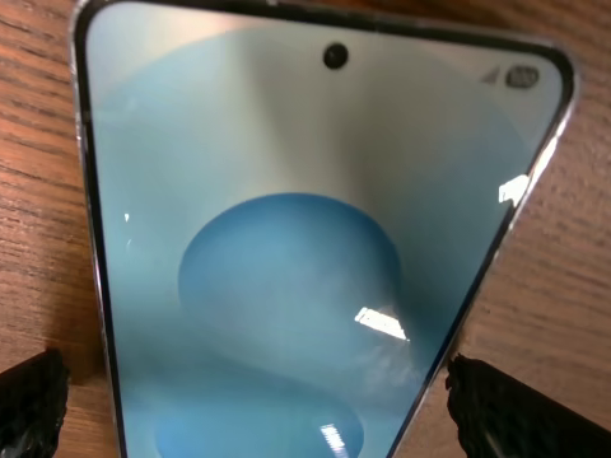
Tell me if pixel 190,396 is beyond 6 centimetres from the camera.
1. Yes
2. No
1.
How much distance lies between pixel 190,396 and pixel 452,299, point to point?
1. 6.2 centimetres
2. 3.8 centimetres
1.
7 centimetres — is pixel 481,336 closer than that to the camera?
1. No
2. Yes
1.
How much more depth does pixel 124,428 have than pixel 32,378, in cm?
2.4 centimetres
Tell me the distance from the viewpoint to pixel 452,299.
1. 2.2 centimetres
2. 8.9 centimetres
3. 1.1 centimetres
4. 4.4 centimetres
2.
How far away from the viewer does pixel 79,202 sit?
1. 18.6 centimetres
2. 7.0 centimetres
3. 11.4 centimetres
2.
